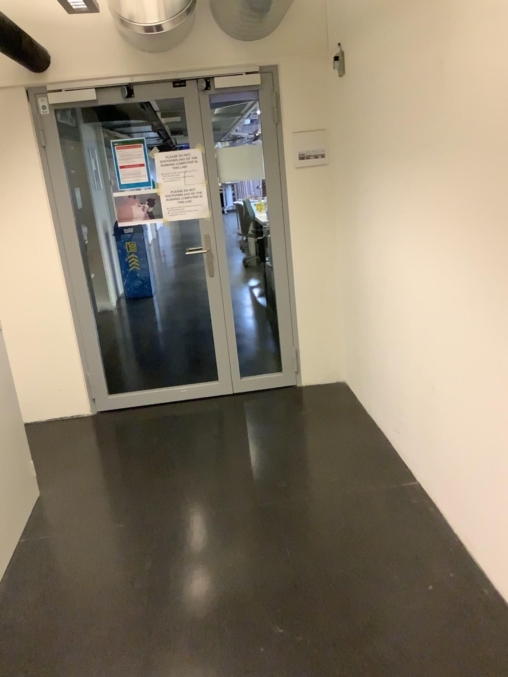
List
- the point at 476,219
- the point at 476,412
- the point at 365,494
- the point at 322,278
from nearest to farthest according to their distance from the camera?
the point at 476,219 → the point at 476,412 → the point at 365,494 → the point at 322,278

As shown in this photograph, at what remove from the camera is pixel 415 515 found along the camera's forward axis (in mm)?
2496

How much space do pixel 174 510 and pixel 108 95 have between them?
7.92 feet

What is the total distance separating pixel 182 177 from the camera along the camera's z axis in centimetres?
358

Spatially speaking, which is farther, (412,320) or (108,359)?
(108,359)

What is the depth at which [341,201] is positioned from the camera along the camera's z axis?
11.5 feet

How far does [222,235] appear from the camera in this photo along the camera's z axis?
3676 mm

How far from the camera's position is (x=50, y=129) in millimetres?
3387

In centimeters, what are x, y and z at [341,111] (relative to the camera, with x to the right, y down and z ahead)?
(51, -127, 325)

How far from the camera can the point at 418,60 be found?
213cm

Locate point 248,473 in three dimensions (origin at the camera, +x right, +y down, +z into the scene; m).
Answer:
(-0.02, 0.75, 2.97)

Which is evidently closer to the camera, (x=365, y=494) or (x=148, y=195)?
(x=365, y=494)

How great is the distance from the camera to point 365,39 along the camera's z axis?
270 cm

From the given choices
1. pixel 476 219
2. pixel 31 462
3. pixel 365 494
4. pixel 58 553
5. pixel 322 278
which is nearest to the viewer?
pixel 476 219

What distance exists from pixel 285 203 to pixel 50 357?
73.6 inches

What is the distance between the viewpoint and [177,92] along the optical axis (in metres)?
3.41

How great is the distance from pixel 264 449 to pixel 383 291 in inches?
43.7

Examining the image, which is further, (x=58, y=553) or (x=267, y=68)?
(x=267, y=68)

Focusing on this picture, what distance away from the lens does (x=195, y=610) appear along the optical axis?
2.07 m

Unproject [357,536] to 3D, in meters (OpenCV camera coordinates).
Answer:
(0.44, 0.88, 2.40)

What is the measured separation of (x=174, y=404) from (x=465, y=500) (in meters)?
2.23

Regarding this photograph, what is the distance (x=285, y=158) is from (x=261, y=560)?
2427mm

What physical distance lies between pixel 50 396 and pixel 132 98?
79.5 inches
